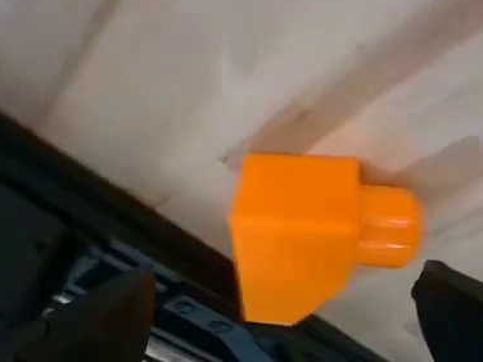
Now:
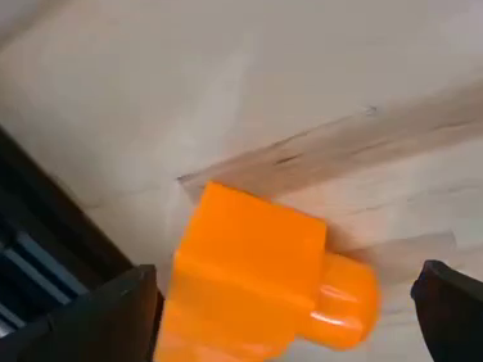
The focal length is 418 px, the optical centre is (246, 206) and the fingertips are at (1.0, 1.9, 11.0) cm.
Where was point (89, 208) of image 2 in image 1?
[157, 205]
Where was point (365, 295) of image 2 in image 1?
[408, 217]
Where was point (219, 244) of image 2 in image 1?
[262, 200]
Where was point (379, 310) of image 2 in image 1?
[424, 229]
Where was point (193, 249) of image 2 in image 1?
[244, 213]
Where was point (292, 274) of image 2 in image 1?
[330, 209]
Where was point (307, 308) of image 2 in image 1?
[355, 239]
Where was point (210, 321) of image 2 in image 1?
[277, 270]
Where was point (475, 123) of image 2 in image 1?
[457, 28]
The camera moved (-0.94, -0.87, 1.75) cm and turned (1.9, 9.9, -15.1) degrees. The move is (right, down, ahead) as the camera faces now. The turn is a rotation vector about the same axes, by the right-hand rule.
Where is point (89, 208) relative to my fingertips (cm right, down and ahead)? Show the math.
In image 1: (157, 205)
Lens distortion: small
Without the rotation = (157, 205) rotated by (-1.9, -9.9, 15.1) degrees = (80, 185)
Shift in y = 185 − 208 = -23 px
Pixels from centre = 185 − 206 = -21 px
Depth = (focal length × move down − pixels from centre × move ahead) ÷ shift = (418 × (-0.87) − (-21) × 1.75) ÷ (-23) = (-363.66 − (-36.75)) ÷ (-23) = -326.91 ÷ (-23) = 14.2 cm
Right of the camera = (x − centre x) × depth ÷ focal length = (89 − 246) × 14.2 ÷ 418 = -5.3 cm
Down from the camera = (y − centre y) × depth ÷ focal length = (208 − 206) × 14.2 ÷ 418 = 0.1 cm
From the fingertips = (right, down, depth) − fingertips = (-5.3, 0.1, 14.2) − (1.0, 1.9, 11.0) = (-6.3, -1.8, 3.2) cm
Between the fingers? no
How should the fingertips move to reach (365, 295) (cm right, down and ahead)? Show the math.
In image 1: (408, 217)
Lens distortion: small
Without the rotation = (408, 217) rotated by (-1.9, -9.9, 15.1) degrees = (321, 261)
Shift in x = 321 − 365 = -44 px
Pixels from centre = 321 − 246 = 75 px
Depth = (focal length × move right − pixels from centre × move ahead) ÷ shift = (418 × (-0.94) − 75 × 1.75) ÷ (-44) = (-392.92 − 131.25) ÷ (-44) = -524.17 ÷ (-44) = 11.9 cm
Right of the camera = (x − centre x) × depth ÷ focal length = (365 − 246) × 11.9 ÷ 418 = 3.4 cm
Down from the camera = (y − centre y) × depth ÷ focal length = (295 − 206) × 11.9 ÷ 418 = 2.5 cm
From the fingertips = (right, down, depth) − fingertips = (3.4, 2.5, 11.9) − (1.0, 1.9, 11.0) = (2.4, 0.6, 0.9) cm
Between the fingers? maybe
